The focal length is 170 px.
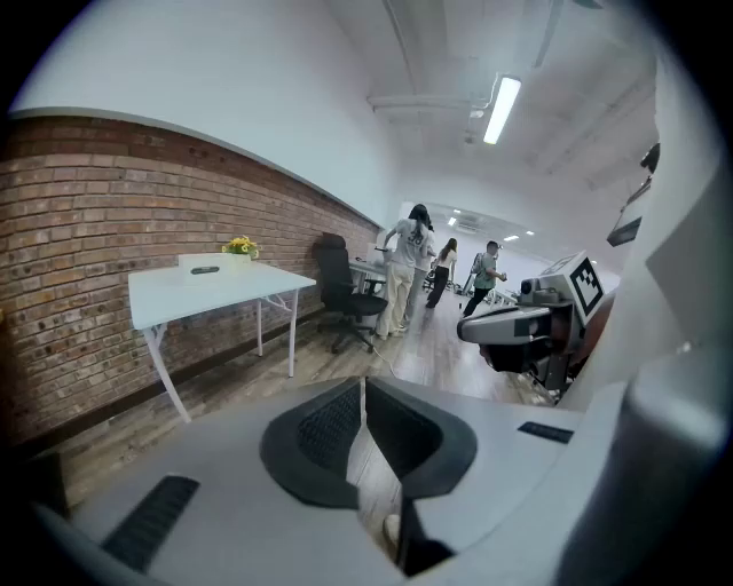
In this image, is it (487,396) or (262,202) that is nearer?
(262,202)

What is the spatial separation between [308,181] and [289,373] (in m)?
1.480

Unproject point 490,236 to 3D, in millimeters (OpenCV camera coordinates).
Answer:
(3260, -1525, 3719)

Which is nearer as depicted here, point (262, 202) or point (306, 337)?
point (262, 202)

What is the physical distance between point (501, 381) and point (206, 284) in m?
2.536

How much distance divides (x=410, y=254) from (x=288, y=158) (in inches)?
53.30

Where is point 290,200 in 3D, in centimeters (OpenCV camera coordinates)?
(-59.8, -77.5, 124.4)

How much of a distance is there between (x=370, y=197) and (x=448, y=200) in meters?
1.711

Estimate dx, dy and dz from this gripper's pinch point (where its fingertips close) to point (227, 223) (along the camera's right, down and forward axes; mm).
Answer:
(-840, -493, 738)

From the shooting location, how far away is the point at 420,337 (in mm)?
2212

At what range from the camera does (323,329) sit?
6.151ft

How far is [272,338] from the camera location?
4.910 feet

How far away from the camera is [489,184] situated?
2.507m

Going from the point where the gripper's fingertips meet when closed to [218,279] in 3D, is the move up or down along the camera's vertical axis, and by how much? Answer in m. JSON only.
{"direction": "up", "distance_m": 0.120}

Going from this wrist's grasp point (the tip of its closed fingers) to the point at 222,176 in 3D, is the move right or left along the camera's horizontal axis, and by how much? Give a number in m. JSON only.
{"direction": "left", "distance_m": 0.816}

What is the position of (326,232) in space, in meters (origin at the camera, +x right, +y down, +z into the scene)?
(-0.378, -0.648, 1.701)

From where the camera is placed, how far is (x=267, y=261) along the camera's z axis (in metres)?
1.231

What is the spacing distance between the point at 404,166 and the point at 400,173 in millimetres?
175

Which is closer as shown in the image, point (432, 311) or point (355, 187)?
point (355, 187)

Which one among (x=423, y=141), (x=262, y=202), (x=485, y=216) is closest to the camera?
(x=262, y=202)

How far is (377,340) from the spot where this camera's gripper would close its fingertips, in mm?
1883

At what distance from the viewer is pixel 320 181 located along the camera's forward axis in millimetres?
1290

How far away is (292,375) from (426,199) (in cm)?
357.9

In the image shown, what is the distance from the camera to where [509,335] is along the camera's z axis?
14.8cm

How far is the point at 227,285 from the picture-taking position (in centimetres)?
59.0

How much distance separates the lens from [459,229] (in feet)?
13.099

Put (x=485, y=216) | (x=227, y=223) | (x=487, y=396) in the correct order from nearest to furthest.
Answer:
1. (x=227, y=223)
2. (x=487, y=396)
3. (x=485, y=216)
